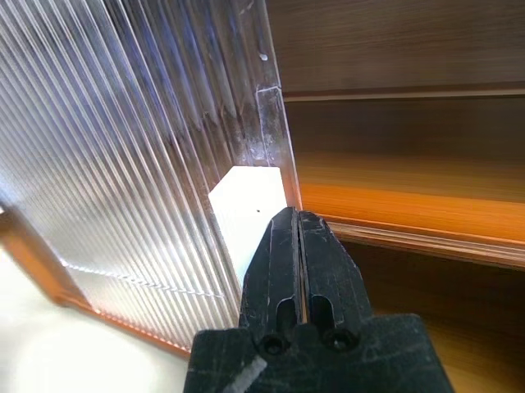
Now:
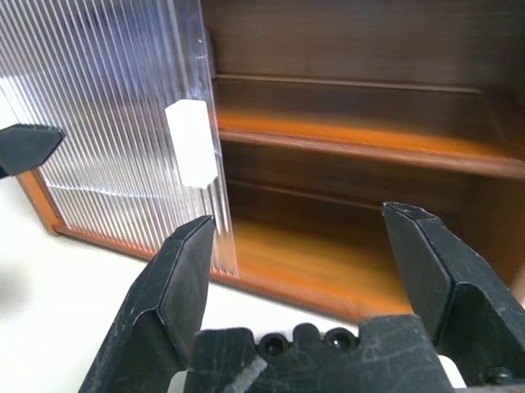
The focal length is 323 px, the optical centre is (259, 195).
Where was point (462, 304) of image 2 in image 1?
on the gripper
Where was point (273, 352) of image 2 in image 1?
on the gripper
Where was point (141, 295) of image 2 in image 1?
on the gripper
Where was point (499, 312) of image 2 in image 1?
on the gripper
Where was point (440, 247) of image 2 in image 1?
on the gripper
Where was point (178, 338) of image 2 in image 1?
on the gripper
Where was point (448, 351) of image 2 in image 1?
on the gripper
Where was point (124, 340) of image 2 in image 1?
on the gripper
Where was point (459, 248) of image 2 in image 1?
on the gripper
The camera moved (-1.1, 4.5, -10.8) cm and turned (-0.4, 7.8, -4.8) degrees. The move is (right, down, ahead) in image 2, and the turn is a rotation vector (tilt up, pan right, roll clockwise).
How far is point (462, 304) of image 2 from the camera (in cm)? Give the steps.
Same point in image 1: it moves with the camera, so can't triangulate
Estimated depth ~ 6.9 cm
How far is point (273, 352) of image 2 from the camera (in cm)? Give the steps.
Same point in image 1: it moves with the camera, so can't triangulate
Estimated depth ~ 6.5 cm
